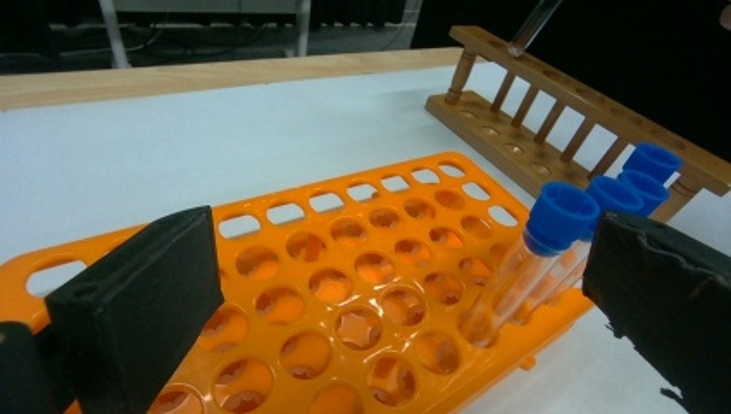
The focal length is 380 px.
Q1. Work out whether pixel (280, 370) or the orange rack at (362, 285) is the more distant one.
A1. the orange rack at (362, 285)

Q2. Work out whether pixel (219, 125) or pixel (478, 190) is the more distant one.
A2. pixel (219, 125)

Q3. Work out whether pixel (74, 94) or pixel (31, 42) is the more distant one.
A3. pixel (31, 42)

Q4. How far is pixel (459, 392) from me, looking through this camera?
A4. 13.4 centimeters

Q5. How far from the orange rack at (362, 285) is pixel (28, 297)?
A5. 11.9 centimeters

